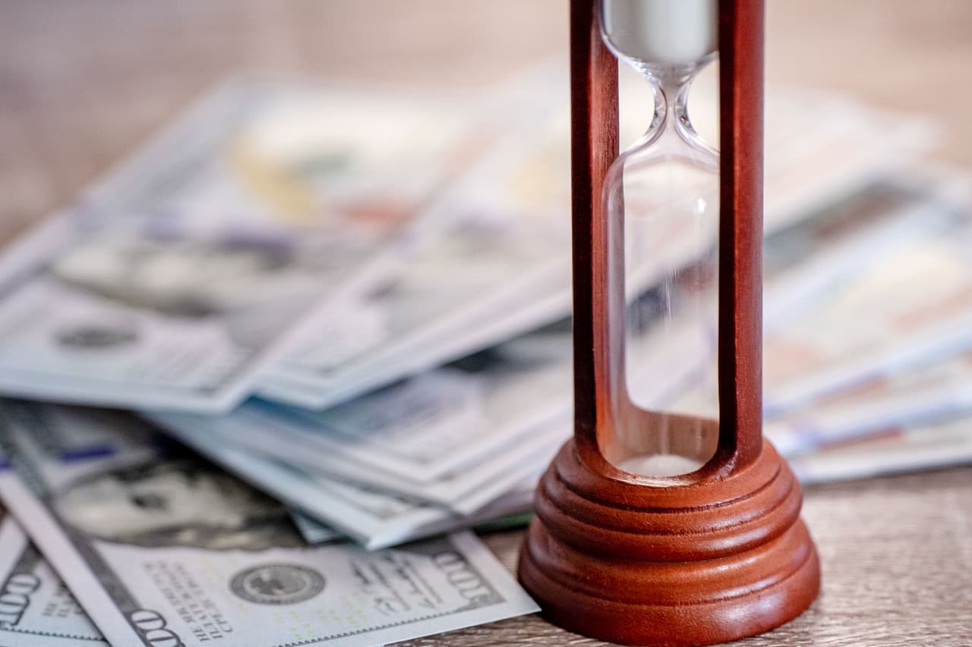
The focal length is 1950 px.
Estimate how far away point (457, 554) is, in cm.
34.6
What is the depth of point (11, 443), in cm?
39.9
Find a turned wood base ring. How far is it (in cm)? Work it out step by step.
Location: (670, 554)
Endpoints: (522, 551), (816, 557)
Size in the image = sqrt((816 - 522)^2 + (557 - 551)^2) = 294 px
True size ≈ 4.7 cm
Distance = focal length * true size / size in the image = 1950 * 4.7 / 294 = 31.2 cm
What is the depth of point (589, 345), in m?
0.313
